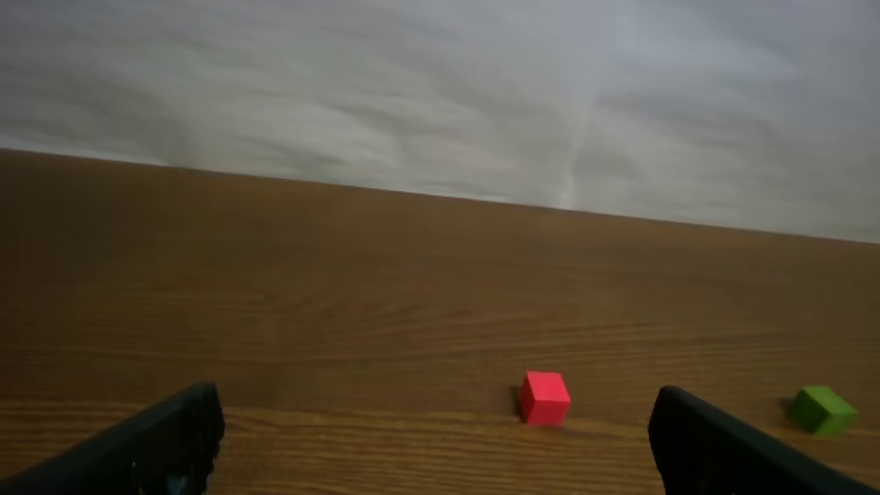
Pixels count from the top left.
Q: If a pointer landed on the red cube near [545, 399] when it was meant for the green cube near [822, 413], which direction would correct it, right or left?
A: Right.
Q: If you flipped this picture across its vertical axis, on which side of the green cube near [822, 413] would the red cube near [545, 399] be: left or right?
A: Right.
